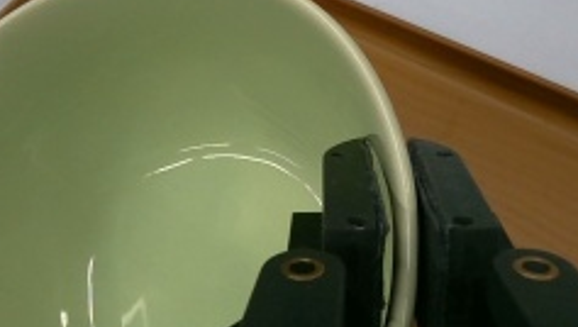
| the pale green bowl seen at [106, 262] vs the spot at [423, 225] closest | spot at [423, 225] |
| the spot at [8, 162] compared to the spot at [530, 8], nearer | spot at [8, 162] |
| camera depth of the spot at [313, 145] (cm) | 15.9 |
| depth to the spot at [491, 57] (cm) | 19.4 |
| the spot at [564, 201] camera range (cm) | 17.1 |
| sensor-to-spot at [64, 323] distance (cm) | 17.4 |
